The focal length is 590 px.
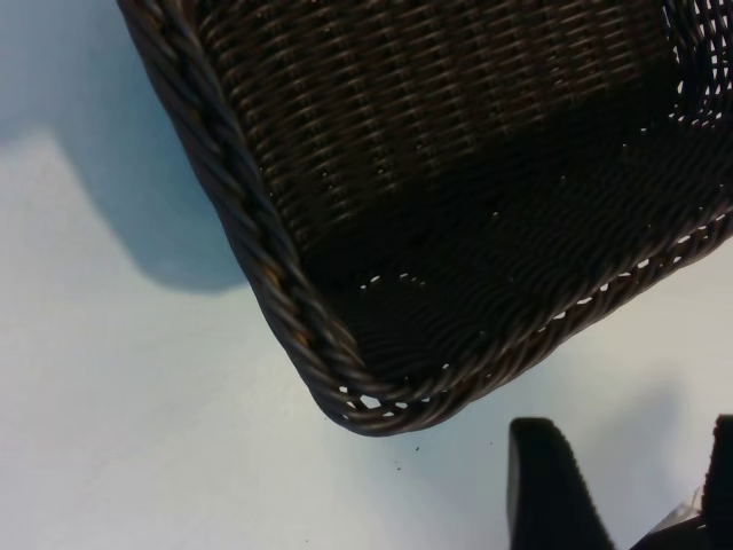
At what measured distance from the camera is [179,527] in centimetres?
20.5

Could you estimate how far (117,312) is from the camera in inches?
7.19

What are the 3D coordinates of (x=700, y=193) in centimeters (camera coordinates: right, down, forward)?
(10.7, -2.2, 19.6)

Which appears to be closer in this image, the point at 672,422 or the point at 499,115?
the point at 499,115

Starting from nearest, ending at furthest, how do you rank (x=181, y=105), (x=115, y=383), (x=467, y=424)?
(x=181, y=105) < (x=115, y=383) < (x=467, y=424)

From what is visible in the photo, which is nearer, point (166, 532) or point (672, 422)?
point (166, 532)

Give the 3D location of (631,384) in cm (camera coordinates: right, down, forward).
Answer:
(13.1, 6.4, 30.4)

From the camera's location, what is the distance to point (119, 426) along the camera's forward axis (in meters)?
0.189

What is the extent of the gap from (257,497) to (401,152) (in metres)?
0.135

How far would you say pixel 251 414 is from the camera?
0.209 metres

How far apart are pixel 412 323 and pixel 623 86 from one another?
0.499 ft

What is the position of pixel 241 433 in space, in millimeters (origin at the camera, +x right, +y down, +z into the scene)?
(-47, 61, 209)

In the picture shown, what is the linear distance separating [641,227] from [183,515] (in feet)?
0.589

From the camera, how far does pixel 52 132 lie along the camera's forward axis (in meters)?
0.166

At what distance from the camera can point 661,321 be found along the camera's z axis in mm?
306

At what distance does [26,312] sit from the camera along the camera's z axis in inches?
6.74

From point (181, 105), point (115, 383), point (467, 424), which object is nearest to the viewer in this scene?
point (181, 105)

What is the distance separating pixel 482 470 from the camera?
0.874 feet

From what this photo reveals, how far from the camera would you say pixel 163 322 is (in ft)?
0.622

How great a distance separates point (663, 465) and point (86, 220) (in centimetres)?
31.5

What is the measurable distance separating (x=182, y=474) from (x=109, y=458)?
0.97 inches

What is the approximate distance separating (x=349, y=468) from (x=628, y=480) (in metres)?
0.171

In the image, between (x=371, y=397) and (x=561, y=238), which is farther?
(x=561, y=238)
